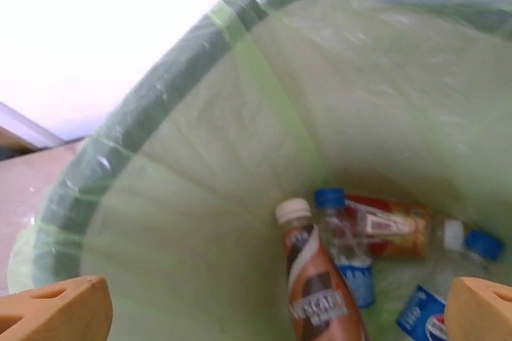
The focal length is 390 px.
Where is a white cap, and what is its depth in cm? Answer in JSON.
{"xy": [294, 207], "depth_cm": 35.6}
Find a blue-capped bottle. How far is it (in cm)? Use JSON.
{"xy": [347, 246], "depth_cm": 37.1}
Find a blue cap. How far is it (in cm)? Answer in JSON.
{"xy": [484, 243], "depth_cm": 35.2}
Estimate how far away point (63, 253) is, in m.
0.195
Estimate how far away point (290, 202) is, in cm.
35.9
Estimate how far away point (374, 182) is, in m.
0.392
